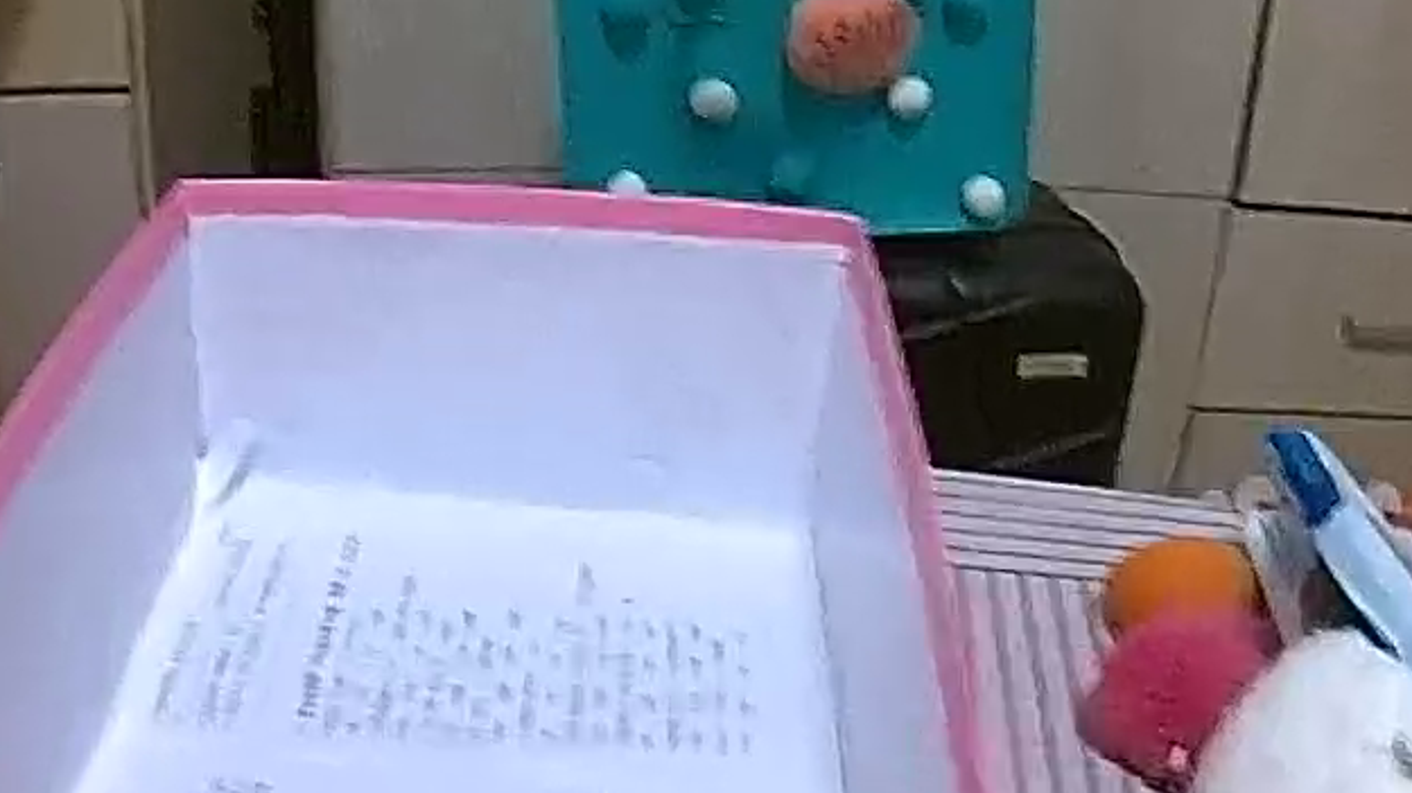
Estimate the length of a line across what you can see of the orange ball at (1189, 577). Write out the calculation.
Real span ≈ 4.6 cm
Edge pixels: (1100, 594), (1251, 566)
Apparent span = √((1251 − 1100)² + (594 − 566)²) = 154 px
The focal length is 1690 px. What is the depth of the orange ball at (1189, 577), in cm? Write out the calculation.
Distance from the camera = focal length × real span / apparent span = 1690 × 4.6 / 154 = 50.5 cm
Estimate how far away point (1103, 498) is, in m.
0.573
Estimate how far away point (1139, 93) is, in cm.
119.5
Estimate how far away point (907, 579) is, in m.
0.354
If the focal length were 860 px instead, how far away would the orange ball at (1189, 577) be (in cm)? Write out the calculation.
Distance from the camera = focal length × real span / apparent span = 860 × 4.6 / 154 = 25.7 cm
